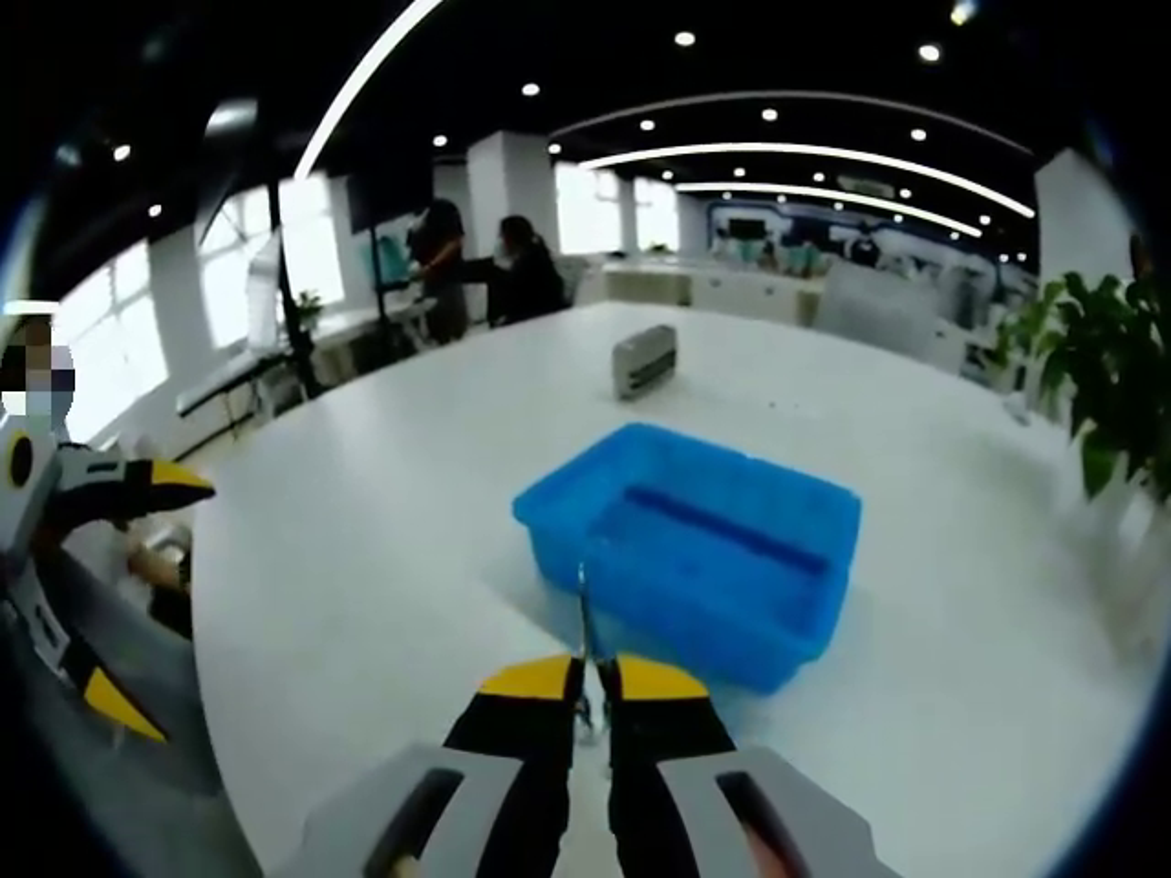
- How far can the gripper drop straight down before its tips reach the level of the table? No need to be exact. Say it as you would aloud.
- fifty-nine millimetres
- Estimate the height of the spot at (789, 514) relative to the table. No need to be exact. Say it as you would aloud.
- twenty-seven millimetres
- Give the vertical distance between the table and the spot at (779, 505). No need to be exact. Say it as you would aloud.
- thirty-one millimetres
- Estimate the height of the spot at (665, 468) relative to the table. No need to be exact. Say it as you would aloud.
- twenty-nine millimetres
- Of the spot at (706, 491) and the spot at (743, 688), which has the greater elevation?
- the spot at (706, 491)
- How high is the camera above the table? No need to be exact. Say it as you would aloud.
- one hundred seventy-eight millimetres
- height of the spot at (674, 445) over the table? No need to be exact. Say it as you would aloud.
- forty-eight millimetres
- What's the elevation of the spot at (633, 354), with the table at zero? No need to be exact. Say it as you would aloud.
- fifty-eight millimetres
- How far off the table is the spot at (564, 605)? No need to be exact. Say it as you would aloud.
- zero millimetres
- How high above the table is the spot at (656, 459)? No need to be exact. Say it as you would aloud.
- thirty-four millimetres
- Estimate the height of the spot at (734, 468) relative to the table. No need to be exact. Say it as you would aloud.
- forty-six millimetres
